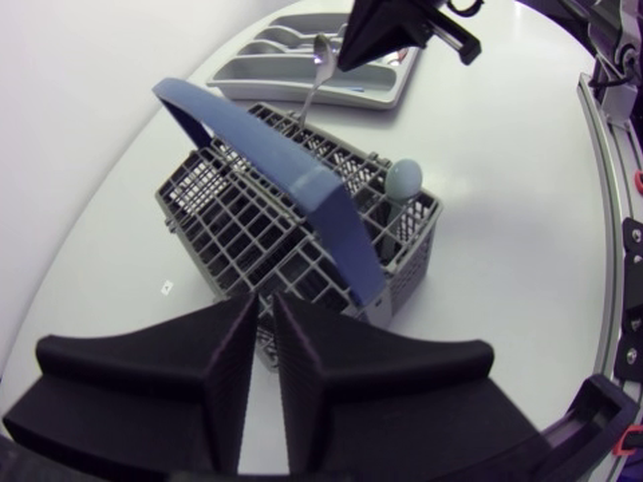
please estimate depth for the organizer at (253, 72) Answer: The camera is 522 mm from the organizer at (253, 72).
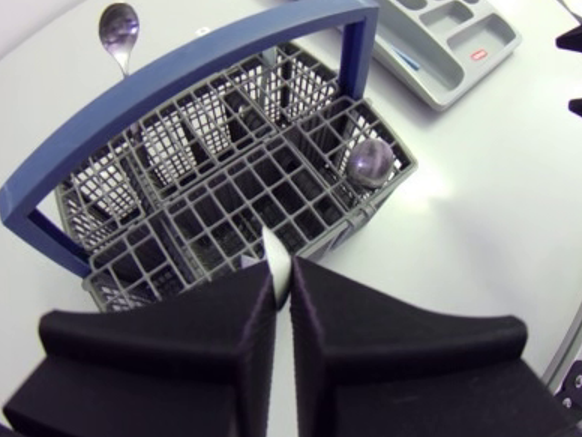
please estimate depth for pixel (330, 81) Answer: The camera is 232 mm from pixel (330, 81).
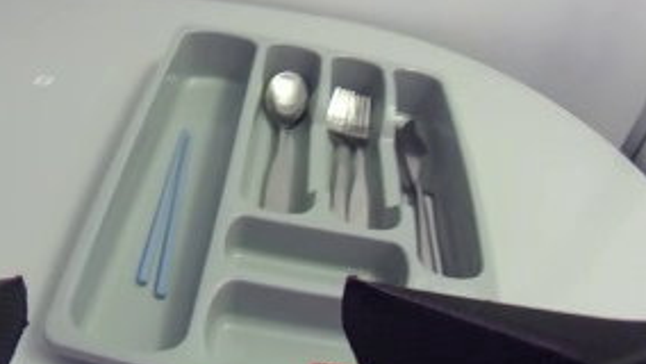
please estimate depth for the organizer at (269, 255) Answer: The camera is 361 mm from the organizer at (269, 255).
